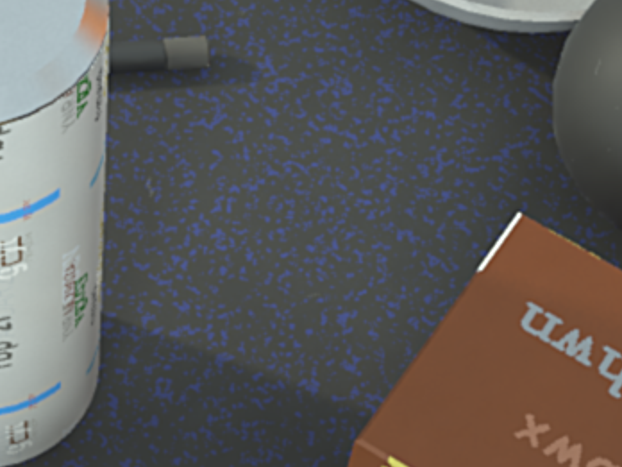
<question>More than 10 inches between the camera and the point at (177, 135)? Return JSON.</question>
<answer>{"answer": true}</answer>
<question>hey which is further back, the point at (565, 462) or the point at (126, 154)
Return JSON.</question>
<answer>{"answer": "point at (126, 154)"}</answer>
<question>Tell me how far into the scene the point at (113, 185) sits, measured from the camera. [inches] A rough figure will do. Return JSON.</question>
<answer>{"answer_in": 19}</answer>
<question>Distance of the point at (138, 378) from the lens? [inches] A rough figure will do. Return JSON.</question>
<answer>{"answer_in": 18}</answer>
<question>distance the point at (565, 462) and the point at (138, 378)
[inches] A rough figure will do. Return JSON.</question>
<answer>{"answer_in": 5}</answer>
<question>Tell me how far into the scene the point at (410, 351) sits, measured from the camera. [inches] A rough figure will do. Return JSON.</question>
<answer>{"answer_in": 18}</answer>
